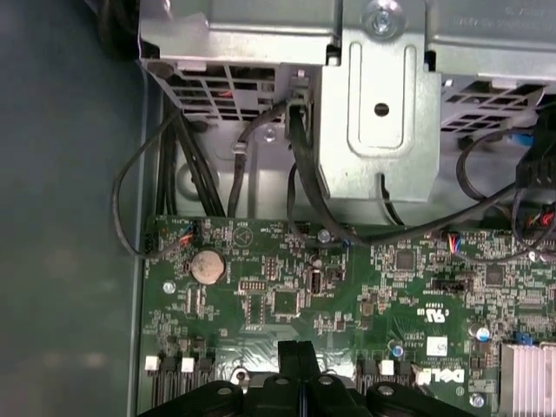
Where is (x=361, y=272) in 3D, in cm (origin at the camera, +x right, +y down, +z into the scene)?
(5.3, 3.8, 21.5)

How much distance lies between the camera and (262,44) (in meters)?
0.14

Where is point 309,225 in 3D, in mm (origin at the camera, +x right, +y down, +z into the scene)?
(21, 8, 214)

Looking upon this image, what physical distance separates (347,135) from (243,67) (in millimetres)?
53

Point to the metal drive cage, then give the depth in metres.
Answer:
(382, 104), 0.136 metres

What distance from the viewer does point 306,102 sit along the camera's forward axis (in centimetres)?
15.6

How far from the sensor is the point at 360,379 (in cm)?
20.6

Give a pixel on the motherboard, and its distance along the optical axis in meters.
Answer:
[278,304], 0.213 meters

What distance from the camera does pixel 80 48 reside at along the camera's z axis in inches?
5.42

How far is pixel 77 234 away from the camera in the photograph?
144mm

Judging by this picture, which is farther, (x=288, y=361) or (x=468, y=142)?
(x=468, y=142)

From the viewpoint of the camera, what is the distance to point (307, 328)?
21.3cm

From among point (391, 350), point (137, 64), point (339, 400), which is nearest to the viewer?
point (339, 400)

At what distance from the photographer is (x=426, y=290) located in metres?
0.22

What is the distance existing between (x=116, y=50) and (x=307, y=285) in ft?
0.53

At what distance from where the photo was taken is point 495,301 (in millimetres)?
217

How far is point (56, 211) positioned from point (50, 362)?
0.06m

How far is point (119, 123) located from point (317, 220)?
126 millimetres

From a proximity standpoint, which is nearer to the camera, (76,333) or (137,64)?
(76,333)
